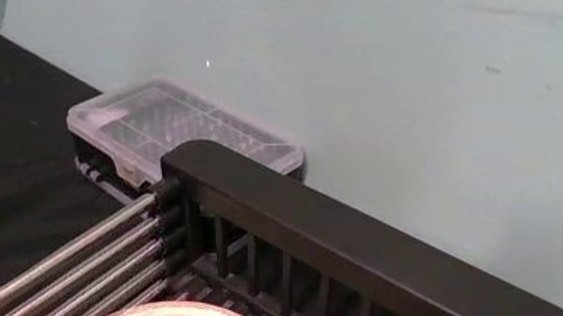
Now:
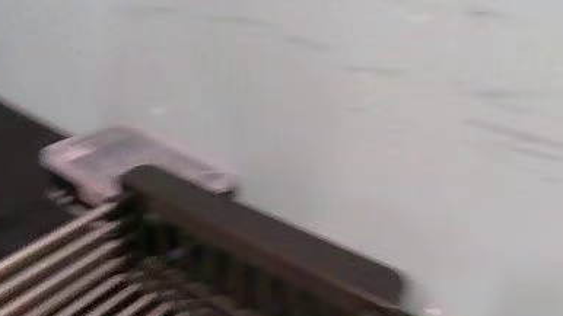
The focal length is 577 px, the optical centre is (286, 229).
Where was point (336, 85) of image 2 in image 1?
[466, 35]
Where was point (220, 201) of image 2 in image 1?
[303, 196]
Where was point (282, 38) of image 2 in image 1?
out of view
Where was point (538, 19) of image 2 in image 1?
out of view
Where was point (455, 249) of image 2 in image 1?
out of view
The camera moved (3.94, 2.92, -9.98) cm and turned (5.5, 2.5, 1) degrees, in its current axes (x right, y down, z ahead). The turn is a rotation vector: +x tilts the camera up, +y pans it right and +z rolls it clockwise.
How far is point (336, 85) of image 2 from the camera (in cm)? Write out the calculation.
Same point in image 1: (466, 35)
Lens distortion: small
Without the rotation = (466, 35) rotated by (-5.5, -2.5, -1) degrees = (431, 94)
Parallax in x = 431 − 336 = 95 px
Pixels from centre = 431 − 286 = 145 px
Depth = (focal length × move right − pixels from centre × move ahead) ÷ parallax = (577 × 3.94 − 145 × (-9.98)) ÷ 95 = (2273.38 − (-1447.1)) ÷ 95 = 3720.48 ÷ 95 = 39.2 cm
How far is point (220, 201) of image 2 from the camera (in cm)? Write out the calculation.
Same point in image 1: (303, 196)
Lens distortion: small
Without the rotation = (303, 196) rotated by (-5.5, -2.5, -1) degrees = (278, 251)
Parallax in x = 278 − 220 = 58 px
Pixels from centre = 278 − 286 = -8 px
Depth = (focal length × move right − pixels from centre × move ahead) ÷ parallax = (577 × 3.94 − (-8) × (-9.98)) ÷ 58 = (2273.38 − 79.84) ÷ 58 = 2193.54 ÷ 58 = 37.8 cm
